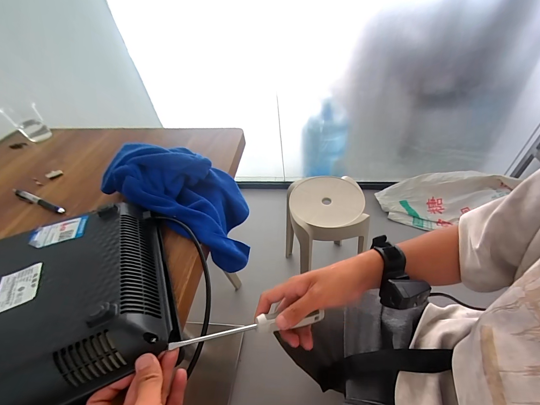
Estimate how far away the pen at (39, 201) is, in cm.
47.5
